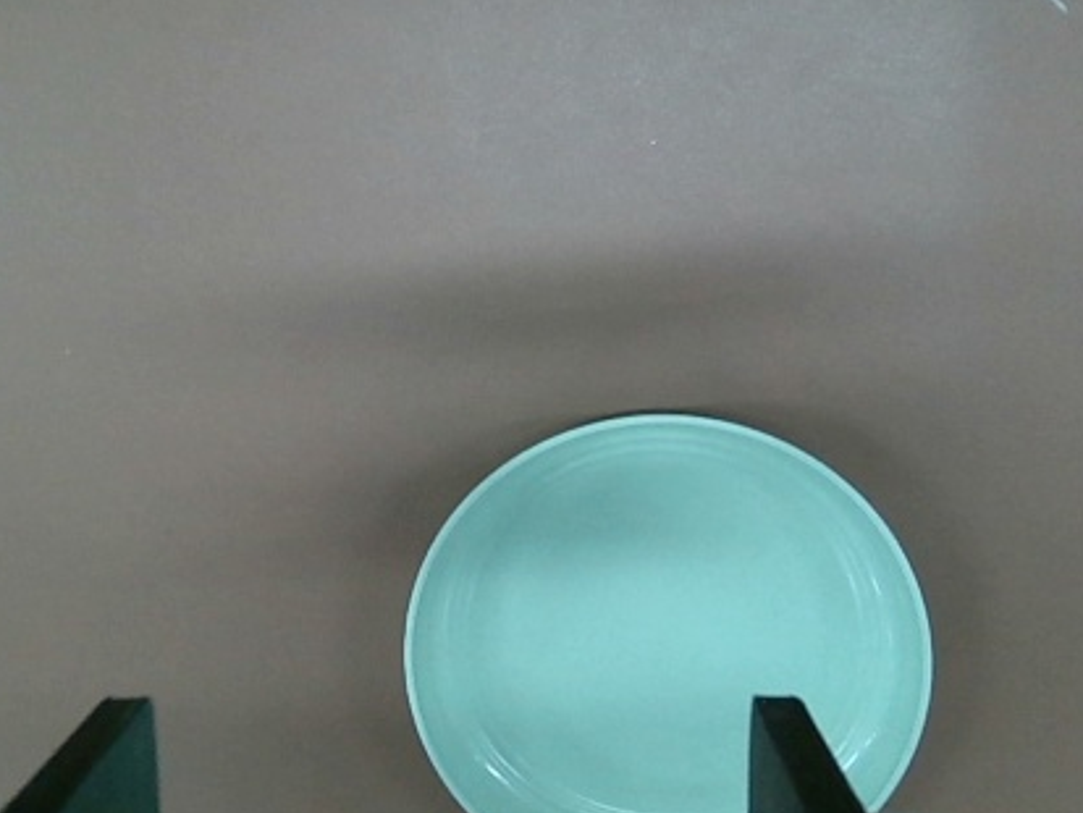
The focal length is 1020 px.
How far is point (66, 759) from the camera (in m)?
0.129
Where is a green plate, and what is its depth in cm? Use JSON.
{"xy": [649, 573], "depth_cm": 39.9}
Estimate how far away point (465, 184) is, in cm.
38.6
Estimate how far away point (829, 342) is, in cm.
38.2
